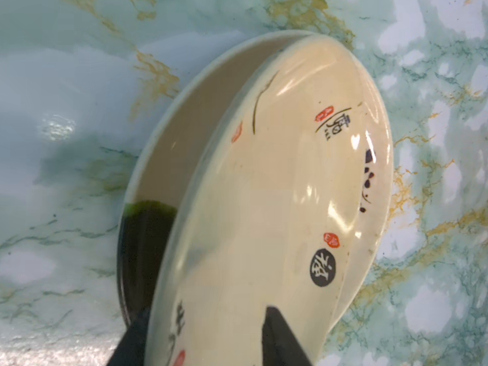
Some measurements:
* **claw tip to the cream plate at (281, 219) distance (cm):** 6
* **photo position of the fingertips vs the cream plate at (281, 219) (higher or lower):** lower
